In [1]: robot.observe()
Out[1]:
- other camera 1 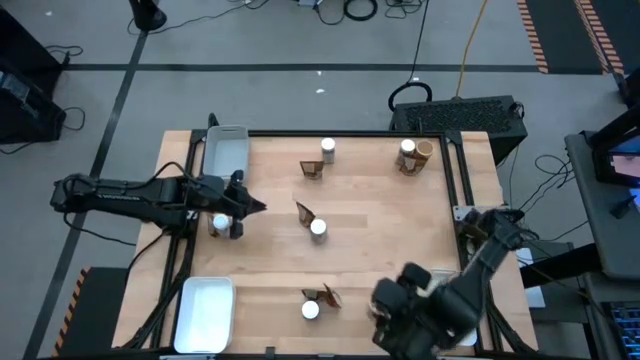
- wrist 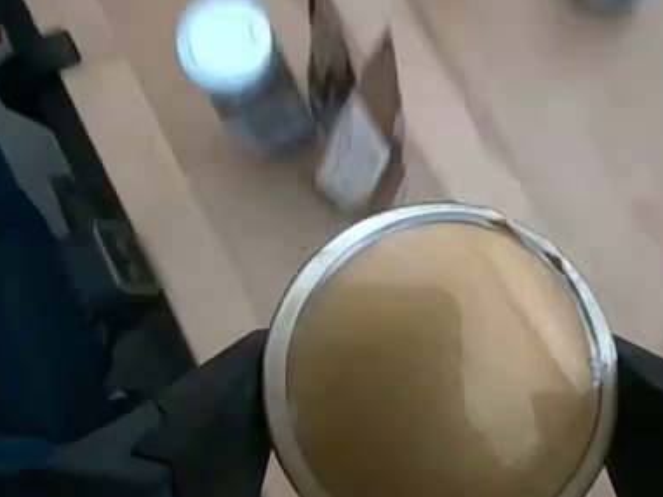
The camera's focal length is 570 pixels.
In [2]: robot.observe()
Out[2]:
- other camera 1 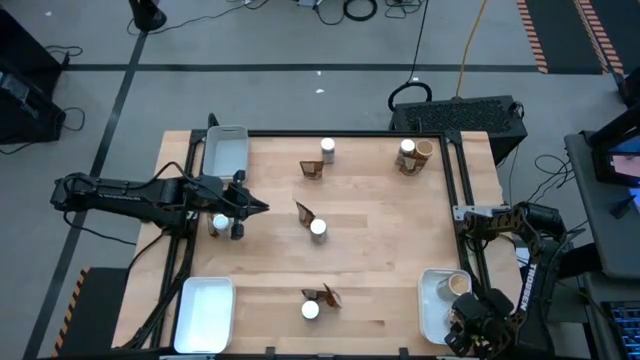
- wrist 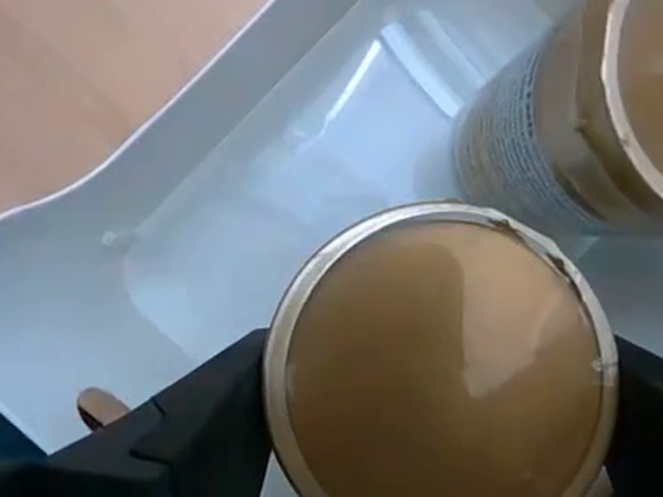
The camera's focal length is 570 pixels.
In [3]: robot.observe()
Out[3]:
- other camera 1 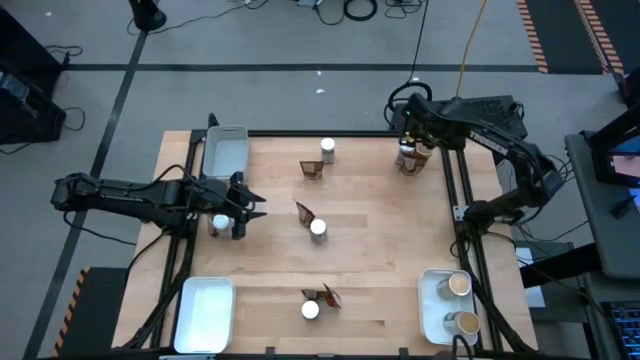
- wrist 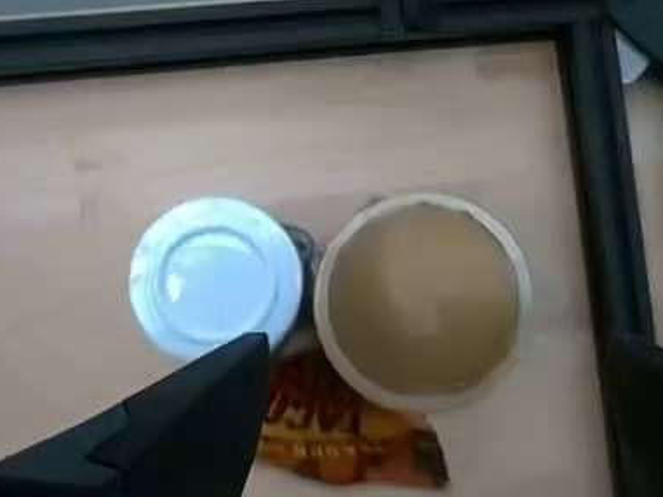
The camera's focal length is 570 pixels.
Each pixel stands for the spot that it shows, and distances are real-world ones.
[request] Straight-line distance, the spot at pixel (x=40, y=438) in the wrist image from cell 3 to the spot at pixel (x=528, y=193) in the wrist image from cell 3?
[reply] Around 243 mm
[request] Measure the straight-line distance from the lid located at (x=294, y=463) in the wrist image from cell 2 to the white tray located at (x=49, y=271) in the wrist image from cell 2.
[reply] Around 127 mm
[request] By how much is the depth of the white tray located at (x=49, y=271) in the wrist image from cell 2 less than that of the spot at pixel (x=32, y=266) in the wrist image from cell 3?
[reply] 75 mm
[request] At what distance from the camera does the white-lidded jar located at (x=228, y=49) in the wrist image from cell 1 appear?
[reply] Around 269 mm
